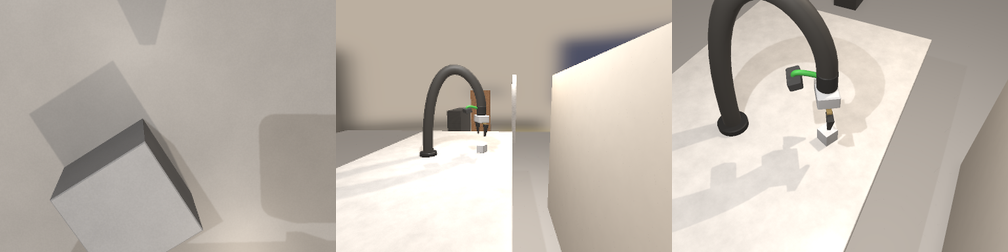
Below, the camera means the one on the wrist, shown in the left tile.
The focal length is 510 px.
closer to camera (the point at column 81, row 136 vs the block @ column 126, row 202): the block @ column 126, row 202
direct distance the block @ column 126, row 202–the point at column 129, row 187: 0.6 cm
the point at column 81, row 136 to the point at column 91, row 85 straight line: 2.4 cm
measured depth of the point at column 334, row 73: 23.5 cm
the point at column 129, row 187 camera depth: 19.4 cm
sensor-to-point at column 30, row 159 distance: 23.4 cm
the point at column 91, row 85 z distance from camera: 22.8 cm
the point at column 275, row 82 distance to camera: 23.4 cm
